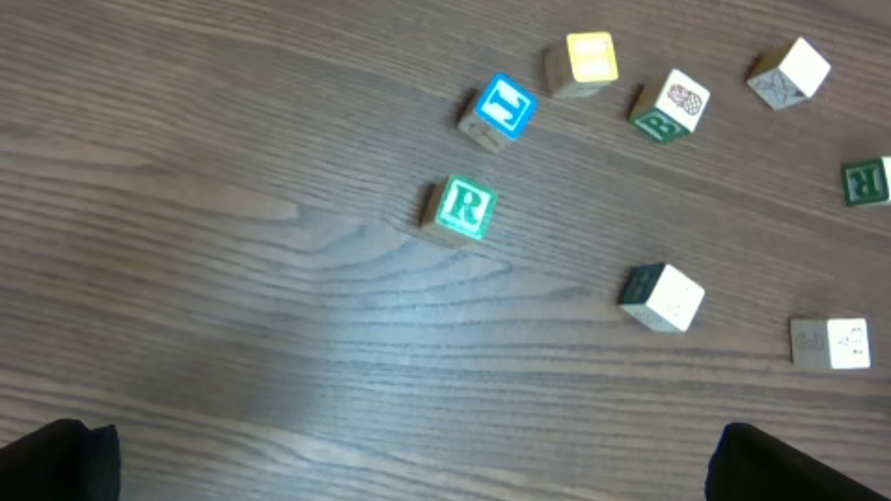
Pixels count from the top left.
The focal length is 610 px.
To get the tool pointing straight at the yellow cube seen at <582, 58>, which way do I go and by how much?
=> 11.7 cm to the right, then 1.3 cm up.
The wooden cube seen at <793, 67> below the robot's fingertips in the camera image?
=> No.
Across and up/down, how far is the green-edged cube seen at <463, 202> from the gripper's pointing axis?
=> 4.2 cm to the right, then 5.4 cm down.
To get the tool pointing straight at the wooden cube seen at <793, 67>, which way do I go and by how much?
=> 26.8 cm to the right, then 0.2 cm up.
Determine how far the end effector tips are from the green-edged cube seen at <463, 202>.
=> 24.9 cm.
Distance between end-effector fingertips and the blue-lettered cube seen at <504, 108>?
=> 28.1 cm.
